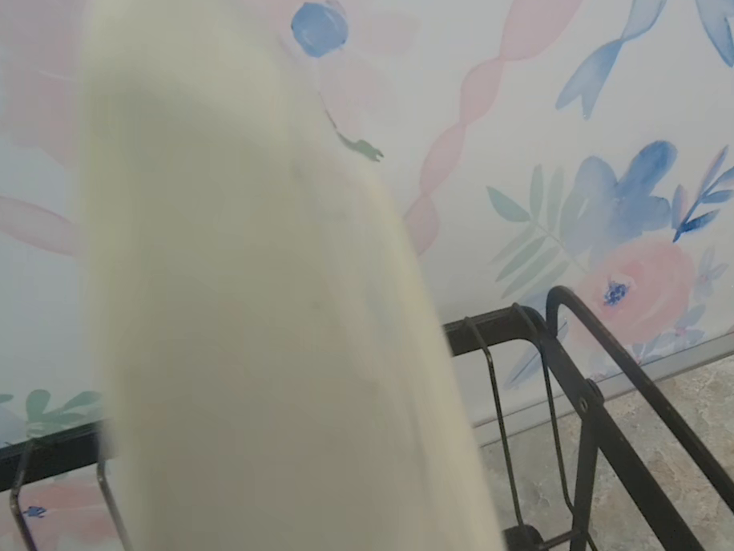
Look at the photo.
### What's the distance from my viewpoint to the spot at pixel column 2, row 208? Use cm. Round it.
35 cm

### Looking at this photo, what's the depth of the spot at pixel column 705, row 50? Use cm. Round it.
37 cm

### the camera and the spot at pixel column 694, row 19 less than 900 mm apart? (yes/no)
yes

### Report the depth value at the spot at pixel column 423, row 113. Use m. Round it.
0.36 m

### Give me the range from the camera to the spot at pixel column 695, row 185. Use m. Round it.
0.43 m

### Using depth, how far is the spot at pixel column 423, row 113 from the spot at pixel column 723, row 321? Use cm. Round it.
42 cm

